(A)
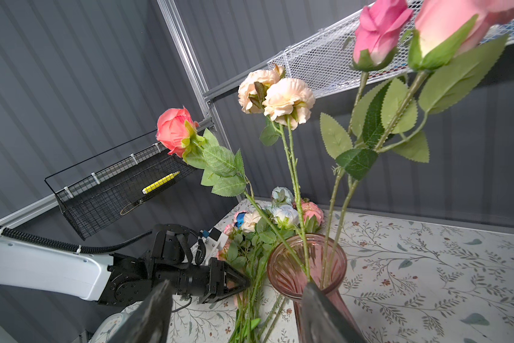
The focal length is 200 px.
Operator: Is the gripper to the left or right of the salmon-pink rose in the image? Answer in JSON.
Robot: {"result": "right"}
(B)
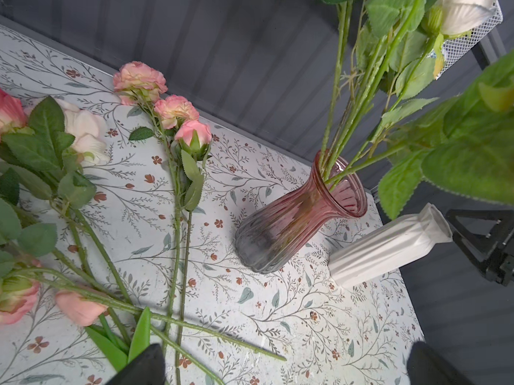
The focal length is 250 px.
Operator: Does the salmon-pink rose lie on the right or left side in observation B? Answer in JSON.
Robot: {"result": "left"}
